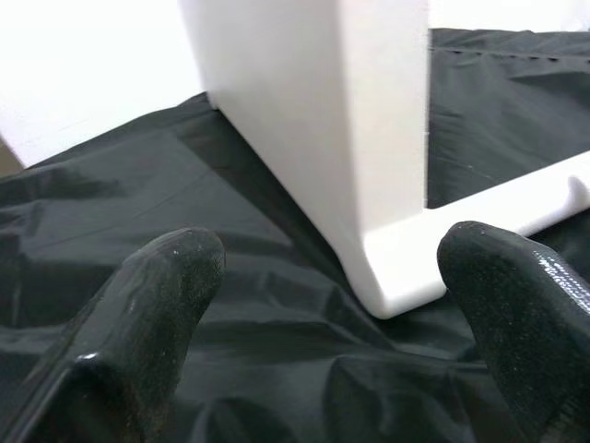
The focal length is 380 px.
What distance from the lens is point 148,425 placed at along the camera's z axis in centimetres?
6.6

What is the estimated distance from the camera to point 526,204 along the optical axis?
0.736 ft

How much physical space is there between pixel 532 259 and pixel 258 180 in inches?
12.80

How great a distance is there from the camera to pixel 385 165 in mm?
179

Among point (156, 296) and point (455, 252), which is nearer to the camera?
point (156, 296)

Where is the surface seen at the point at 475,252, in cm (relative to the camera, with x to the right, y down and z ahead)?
(4.0, 0.8, 8.4)

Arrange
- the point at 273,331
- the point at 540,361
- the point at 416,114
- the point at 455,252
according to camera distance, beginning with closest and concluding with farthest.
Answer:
the point at 540,361
the point at 455,252
the point at 416,114
the point at 273,331

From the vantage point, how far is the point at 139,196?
41.1cm

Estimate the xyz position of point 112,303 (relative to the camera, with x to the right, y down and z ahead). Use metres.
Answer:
(-0.031, 0.014, 0.063)

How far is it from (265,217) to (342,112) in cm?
17.0

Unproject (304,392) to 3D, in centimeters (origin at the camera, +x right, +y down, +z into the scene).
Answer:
(0.3, 8.8, 18.8)

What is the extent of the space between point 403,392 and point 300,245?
4.99 inches

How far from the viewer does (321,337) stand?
8.39 inches

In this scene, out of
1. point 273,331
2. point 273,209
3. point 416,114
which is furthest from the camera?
point 273,209

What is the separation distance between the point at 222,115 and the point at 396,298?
0.457m

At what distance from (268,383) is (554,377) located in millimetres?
156

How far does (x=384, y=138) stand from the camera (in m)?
0.170

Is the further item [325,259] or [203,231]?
[325,259]

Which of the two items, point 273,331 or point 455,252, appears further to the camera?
point 273,331

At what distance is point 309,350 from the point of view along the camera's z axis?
0.678ft

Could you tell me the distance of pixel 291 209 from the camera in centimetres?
32.5

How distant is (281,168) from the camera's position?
0.325 metres

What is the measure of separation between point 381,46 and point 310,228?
171mm
